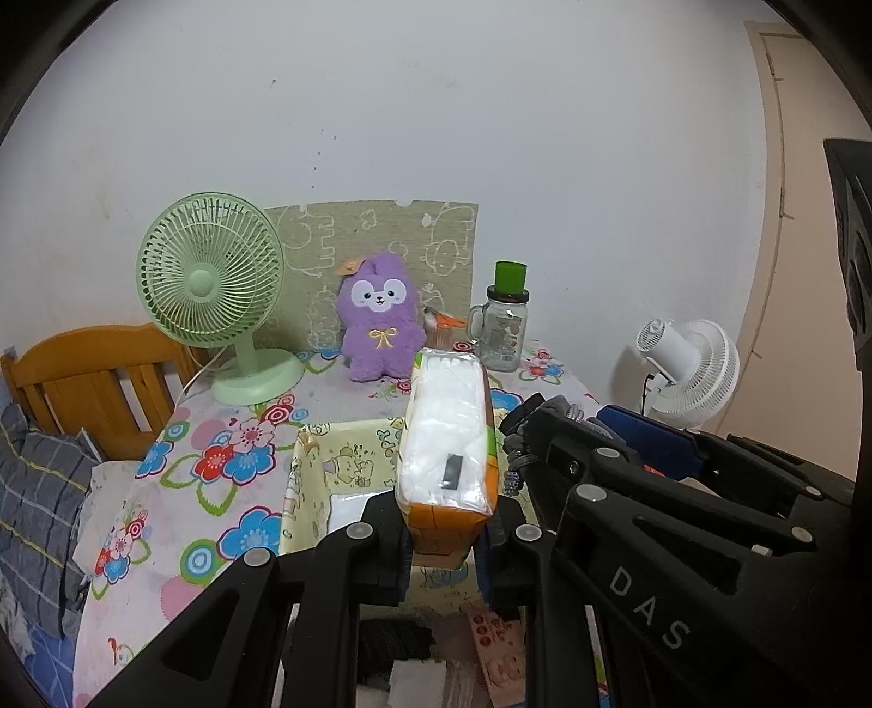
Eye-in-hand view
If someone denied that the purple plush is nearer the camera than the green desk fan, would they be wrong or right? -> right
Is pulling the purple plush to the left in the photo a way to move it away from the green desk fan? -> no
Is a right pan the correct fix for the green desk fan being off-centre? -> no
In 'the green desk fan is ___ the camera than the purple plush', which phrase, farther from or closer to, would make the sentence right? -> closer to
